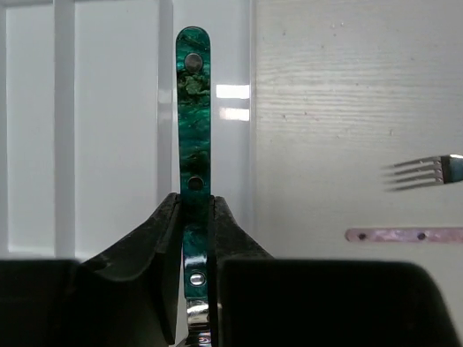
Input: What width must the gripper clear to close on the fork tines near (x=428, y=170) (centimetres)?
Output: About 2.3 centimetres, judging by the image.
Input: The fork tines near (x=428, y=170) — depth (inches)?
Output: It's 11.4 inches away.
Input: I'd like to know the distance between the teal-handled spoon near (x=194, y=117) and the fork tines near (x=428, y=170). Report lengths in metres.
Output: About 0.250 metres.
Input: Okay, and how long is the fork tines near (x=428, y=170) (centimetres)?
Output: It comes to about 3.5 centimetres.
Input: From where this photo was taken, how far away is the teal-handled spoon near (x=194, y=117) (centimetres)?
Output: Approximately 12.8 centimetres.
